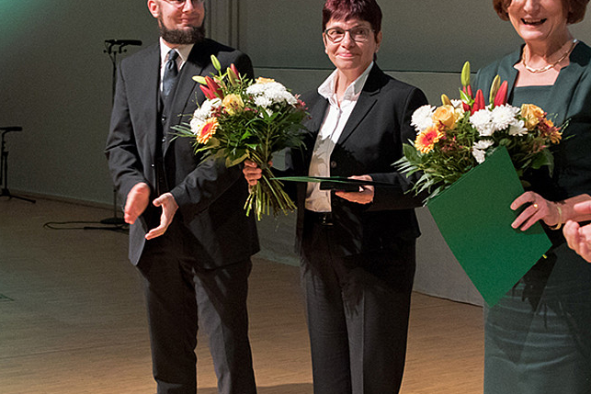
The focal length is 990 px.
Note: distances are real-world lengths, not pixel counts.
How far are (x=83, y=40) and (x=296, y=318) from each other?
694 cm

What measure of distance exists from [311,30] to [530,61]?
22.8ft

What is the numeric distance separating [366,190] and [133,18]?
369 inches

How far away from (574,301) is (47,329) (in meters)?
4.53

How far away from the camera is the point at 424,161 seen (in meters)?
2.62

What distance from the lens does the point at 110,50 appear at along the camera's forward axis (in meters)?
11.3

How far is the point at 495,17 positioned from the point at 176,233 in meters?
4.84

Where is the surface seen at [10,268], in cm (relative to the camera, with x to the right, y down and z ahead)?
(-245, 62, 862)

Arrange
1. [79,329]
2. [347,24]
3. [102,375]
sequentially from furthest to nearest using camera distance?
[79,329] → [102,375] → [347,24]

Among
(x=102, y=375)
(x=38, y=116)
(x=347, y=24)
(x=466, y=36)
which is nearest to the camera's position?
(x=347, y=24)

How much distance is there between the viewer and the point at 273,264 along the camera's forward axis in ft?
30.1

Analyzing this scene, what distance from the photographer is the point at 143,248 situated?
3749 mm

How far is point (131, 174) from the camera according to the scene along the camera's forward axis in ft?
12.1

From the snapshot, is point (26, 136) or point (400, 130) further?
point (26, 136)

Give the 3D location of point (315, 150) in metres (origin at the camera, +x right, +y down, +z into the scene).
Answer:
(0.07, -0.16, 3.29)

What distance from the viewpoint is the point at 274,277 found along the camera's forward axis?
27.8ft

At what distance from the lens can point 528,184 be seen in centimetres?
260

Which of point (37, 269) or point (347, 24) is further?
point (37, 269)

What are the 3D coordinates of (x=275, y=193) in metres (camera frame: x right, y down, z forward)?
(-0.07, -0.01, 3.28)

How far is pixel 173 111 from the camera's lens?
12.1 ft

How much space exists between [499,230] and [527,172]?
0.25m

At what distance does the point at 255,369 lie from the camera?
566 cm

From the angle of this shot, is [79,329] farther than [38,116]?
No
